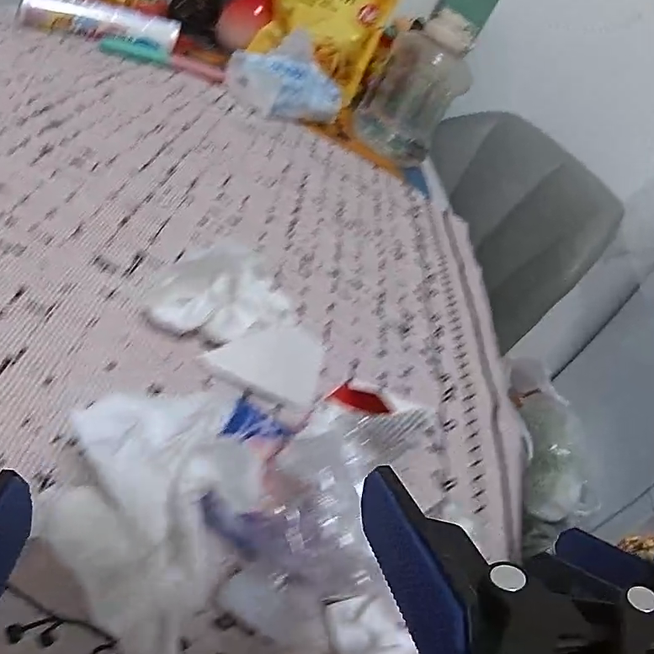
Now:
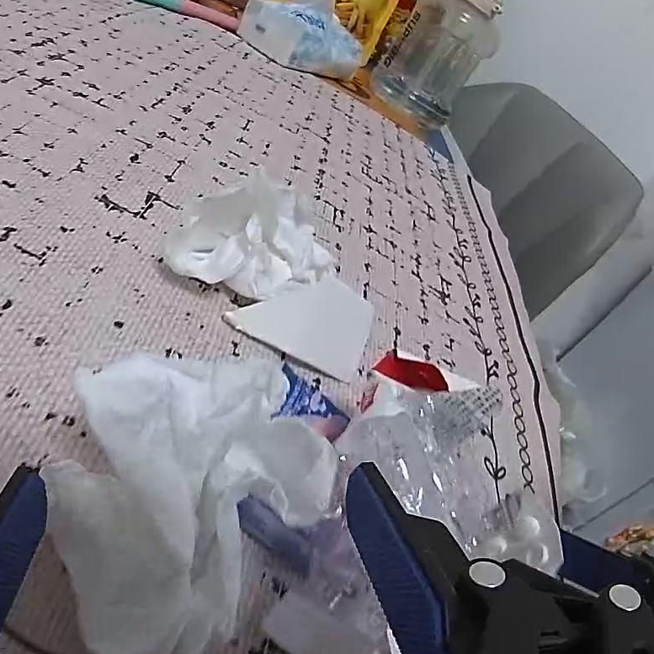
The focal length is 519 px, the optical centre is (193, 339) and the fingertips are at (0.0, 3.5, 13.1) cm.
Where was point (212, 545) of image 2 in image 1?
[181, 536]
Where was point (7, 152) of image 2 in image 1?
[16, 220]
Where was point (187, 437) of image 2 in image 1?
[160, 453]
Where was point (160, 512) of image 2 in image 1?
[138, 509]
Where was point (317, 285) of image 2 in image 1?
[275, 330]
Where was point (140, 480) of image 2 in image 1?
[122, 485]
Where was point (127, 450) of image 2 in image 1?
[111, 463]
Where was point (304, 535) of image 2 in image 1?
[251, 530]
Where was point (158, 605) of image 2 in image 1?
[138, 584]
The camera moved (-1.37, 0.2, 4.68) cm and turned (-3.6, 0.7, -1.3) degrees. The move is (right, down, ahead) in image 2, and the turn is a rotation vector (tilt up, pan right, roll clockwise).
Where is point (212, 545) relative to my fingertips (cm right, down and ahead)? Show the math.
Match in image 1: (181, 536)
Lens distortion: small
With the camera's turn undone = (181, 536) rotated by (3.6, -0.7, 1.3) degrees = (171, 499)
Disparity in y = 499 - 545 = -46 px
Pixels from centre = 499 - 339 = 160 px
Depth = (focal length * move down - pixels from centre * move ahead) / disparity = (519 * 0.2 - 160 * 4.68) / (-46) = (103.8 - 748.8) / (-46) = -645 / (-46) = 14.0 cm
Right of the camera: about 0.6 cm
Down from the camera: about 5.9 cm
From the fingertips = (right, down, depth) - fingertips = (0.6, 5.9, 14.0) - (0.0, 3.5, 13.1) = (0.6, 2.4, 0.9) cm
Between the fingers? no
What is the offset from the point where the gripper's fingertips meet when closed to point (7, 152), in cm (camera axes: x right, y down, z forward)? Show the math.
Match in image 1: (16, 220)
Lens distortion: too large to triangulate
Depth by eye: about 22.7 cm
Right of the camera: about -9.0 cm
Down from the camera: about -9.0 cm
From the fingertips = (right, down, depth) - fingertips = (-9.0, -9.0, 22.7) - (0.0, 3.5, 13.1) = (-9.0, -12.5, 9.6) cm
Between the fingers? no
